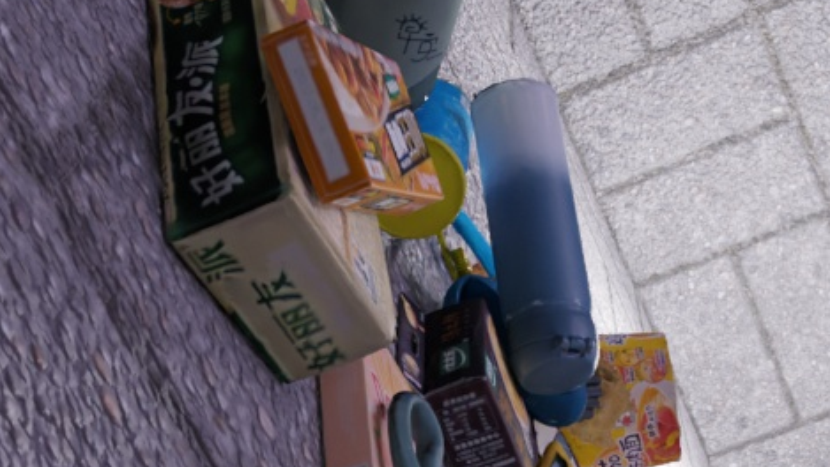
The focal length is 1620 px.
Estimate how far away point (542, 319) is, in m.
1.197
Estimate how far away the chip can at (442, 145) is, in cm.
114.2
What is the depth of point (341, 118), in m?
0.729
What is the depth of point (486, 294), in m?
1.124
